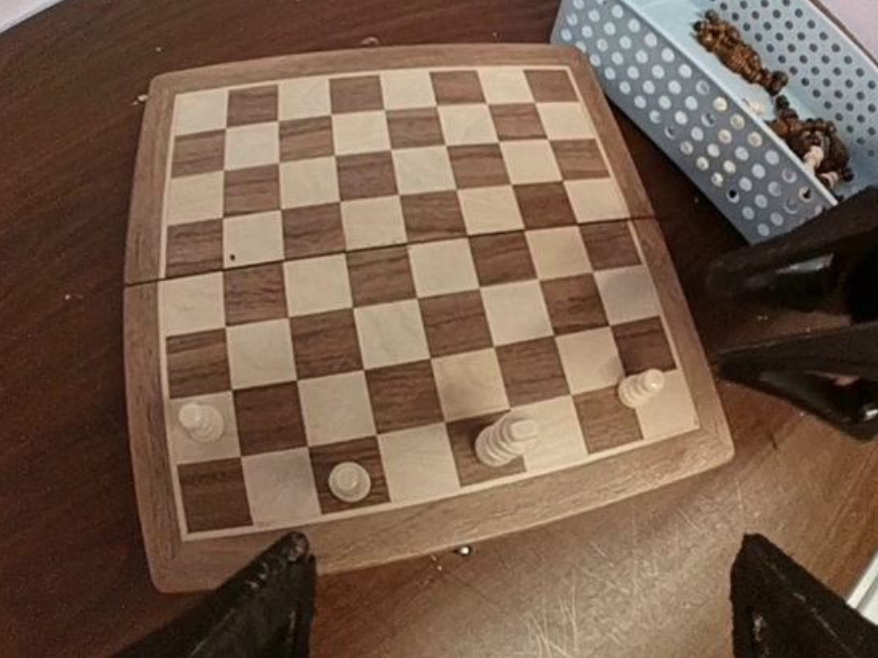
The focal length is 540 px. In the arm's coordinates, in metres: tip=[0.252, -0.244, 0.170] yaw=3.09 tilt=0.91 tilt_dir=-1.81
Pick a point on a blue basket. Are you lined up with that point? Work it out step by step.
Blue basket: at (628, 18)
Where the gripper would land if lowered straight down: (449, 550)
Gap right in the image ≈ 0.084 m
Gap up in the image ≈ 0.298 m
Image right, in the arm's axes = (cos(yaw), sin(yaw)) = (cos(3.09), sin(3.09)) = (-0.999, 0.052)
Image up, in the arm's axes = (-sin(yaw), cos(yaw)) = (-0.052, -0.999)
Move = gap right · image right + gap up · image up = 0.084 · (-0.999, 0.052) + 0.298 · (-0.052, -0.999) = (-0.099, -0.293) m
New position = tip + move = (0.252, -0.244) + (-0.099, -0.293) = (0.153, -0.537) m
Length of the move = √((-0.099)² + (-0.293)²) = 0.309 m
Lined up (within 0.02 m)? 0.309 ≥ 0.02, so no
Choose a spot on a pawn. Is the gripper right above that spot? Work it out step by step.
Pawn: at (642, 385)
Where the gripper would land if lowered straight down: (449, 550)
Gap right in the image ≈ 0.091 m
Gap up in the image ≈ 0.080 m
Image right, in the arm's axes = (cos(yaw), sin(yaw)) = (cos(3.09), sin(3.09)) = (-0.999, 0.052)
Image up, in the arm's axes = (-sin(yaw), cos(yaw)) = (-0.052, -0.999)
Move = gap right · image right + gap up · image up = 0.091 · (-0.999, 0.052) + 0.080 · (-0.052, -0.999) = (-0.095, -0.075) m
New position = tip + move = (0.252, -0.244) + (-0.095, -0.075) = (0.157, -0.319) m
Length of the move = √((-0.095)² + (-0.075)²) = 0.121 m
Lined up (within 0.02 m)? 0.121 ≥ 0.02, so no
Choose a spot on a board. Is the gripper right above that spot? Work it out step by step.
Board: at (394, 249)
Where the gripper would land if lowered straight down: (449, 550)
Gap right in the image ≈ -0.035 m
Gap up in the image ≈ 0.137 m
Image right, in the arm's axes = (cos(yaw), sin(yaw)) = (cos(3.09), sin(3.09)) = (-0.999, 0.052)
Image up, in the arm's axes = (-sin(yaw), cos(yaw)) = (-0.052, -0.999)
Move = gap right · image right + gap up · image up = -0.035 · (-0.999, 0.052) + 0.137 · (-0.052, -0.999) = (0.028, -0.139) m
New position = tip + move = (0.252, -0.244) + (0.028, -0.139) = (0.280, -0.383) m
Length of the move = √(0.028² + (-0.139)²) = 0.142 m
Lined up (within 0.02 m)? 0.142 ≥ 0.02, so no
